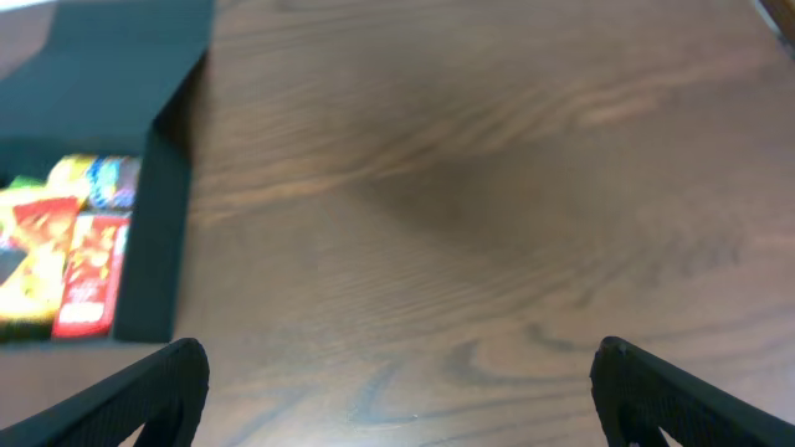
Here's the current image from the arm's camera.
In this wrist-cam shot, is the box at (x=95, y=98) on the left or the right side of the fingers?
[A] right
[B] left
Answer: [B] left
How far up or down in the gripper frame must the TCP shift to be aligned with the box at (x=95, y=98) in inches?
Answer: Up by 0.8in
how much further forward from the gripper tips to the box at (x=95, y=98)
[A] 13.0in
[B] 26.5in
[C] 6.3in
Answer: [A] 13.0in
